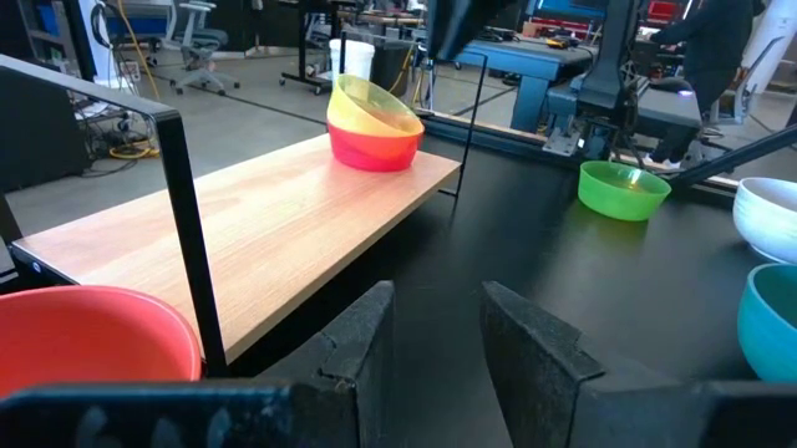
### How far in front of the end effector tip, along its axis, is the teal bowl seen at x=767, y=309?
139 millimetres.

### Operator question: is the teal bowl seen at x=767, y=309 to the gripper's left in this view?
No.

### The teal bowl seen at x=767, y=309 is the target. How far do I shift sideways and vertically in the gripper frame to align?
Right: 236 millimetres, down: 89 millimetres.

